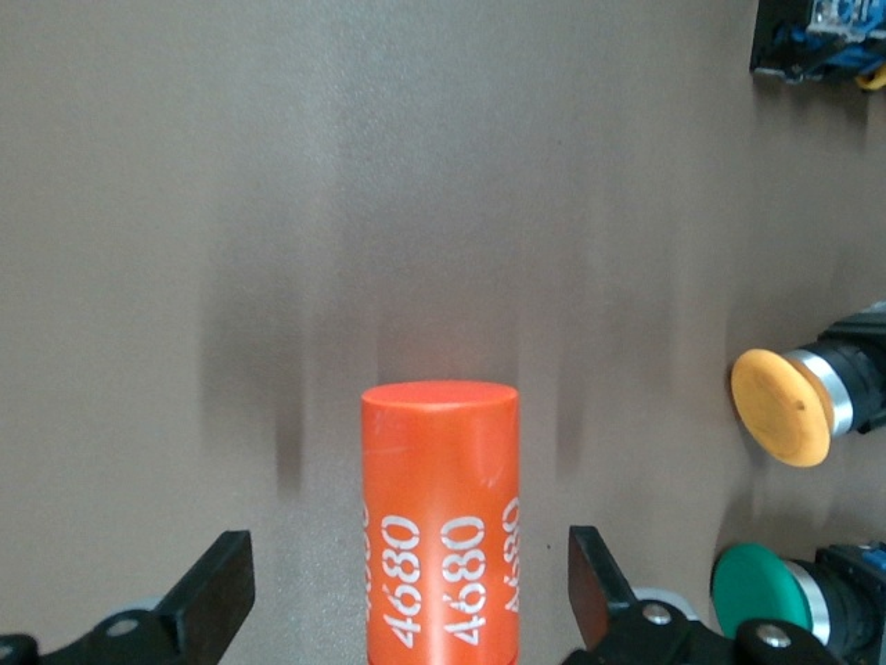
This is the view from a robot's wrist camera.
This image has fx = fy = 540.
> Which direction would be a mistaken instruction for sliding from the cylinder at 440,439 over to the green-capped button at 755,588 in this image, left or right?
Left
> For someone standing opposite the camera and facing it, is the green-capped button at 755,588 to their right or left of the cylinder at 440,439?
Left
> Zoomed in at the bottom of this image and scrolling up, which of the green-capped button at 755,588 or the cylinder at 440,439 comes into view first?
The green-capped button
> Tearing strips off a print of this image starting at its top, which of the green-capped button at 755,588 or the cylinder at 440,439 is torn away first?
The cylinder
